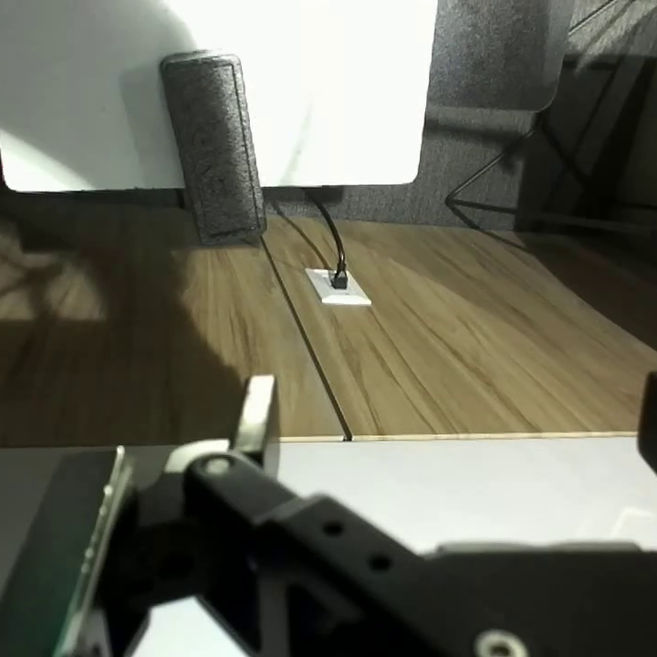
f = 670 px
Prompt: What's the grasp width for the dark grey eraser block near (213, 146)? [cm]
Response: 5.1 centimetres

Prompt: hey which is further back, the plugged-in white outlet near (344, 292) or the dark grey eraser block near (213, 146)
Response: the plugged-in white outlet

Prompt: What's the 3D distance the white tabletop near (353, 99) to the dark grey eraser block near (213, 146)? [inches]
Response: 4.2 inches

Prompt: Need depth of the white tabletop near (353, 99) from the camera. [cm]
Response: 47.9 centimetres

